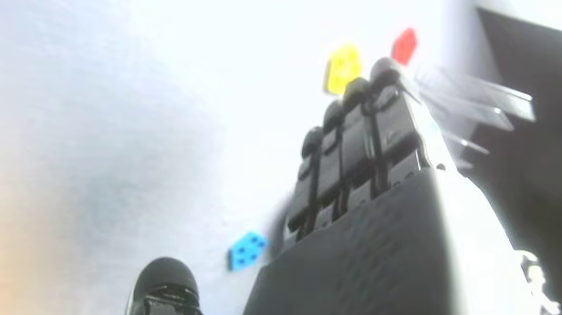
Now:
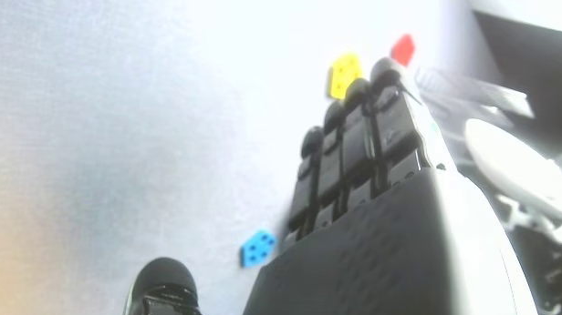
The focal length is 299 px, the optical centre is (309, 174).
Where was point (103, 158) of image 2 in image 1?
[76, 156]
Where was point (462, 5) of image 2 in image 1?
[466, 1]
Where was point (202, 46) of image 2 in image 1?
[188, 35]
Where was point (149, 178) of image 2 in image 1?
[128, 178]
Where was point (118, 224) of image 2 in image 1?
[93, 227]
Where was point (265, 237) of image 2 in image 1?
[254, 239]
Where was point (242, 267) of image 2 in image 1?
[230, 270]
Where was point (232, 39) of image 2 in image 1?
[222, 28]
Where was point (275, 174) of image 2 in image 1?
[268, 174]
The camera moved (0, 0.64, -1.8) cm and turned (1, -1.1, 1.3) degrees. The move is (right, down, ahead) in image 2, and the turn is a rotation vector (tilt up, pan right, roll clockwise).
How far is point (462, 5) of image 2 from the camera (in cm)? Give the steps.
Same point in image 1: (466, 1)
Lens distortion: small
With the camera's turn undone = (466, 1) rotated by (-1, 1.1, -1.3) degrees = (468, 3)
Shift in x = 468 − 462 = 6 px, too small to triangulate
Depth by eye ≈ 47.4 cm
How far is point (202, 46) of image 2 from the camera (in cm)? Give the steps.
Same point in image 1: (188, 35)
Lens distortion: small
With the camera's turn undone = (188, 35) rotated by (-1, 1.1, -1.3) degrees = (193, 45)
Shift in x = 193 − 202 = -9 px, too small to triangulate
Depth by eye ≈ 22.6 cm
